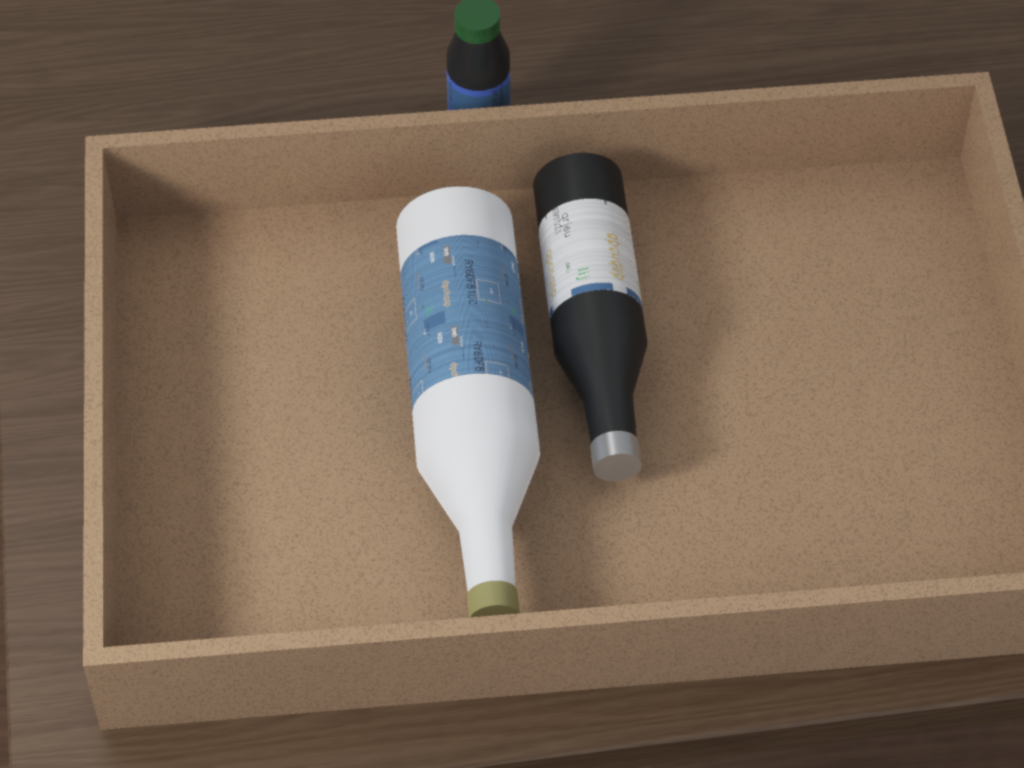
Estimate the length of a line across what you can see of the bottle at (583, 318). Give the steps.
Actual span ≈ 5.9 cm
Edge pixels: (550, 323), (642, 310)
Span in pixels = √((642 - 550)² + (323 - 310)²) = 93 px
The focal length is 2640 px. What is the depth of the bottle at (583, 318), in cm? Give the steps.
Depth = focal length · actual span / span in pixels = 2640 · 5.9 / 93 = 167.5 cm
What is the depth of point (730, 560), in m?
1.619
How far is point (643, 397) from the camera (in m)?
1.692
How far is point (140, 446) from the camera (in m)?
1.671
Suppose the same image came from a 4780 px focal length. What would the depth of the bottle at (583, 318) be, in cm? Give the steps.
Depth = focal length · actual span / span in pixels = 4780 · 5.9 / 93 = 303.2 cm
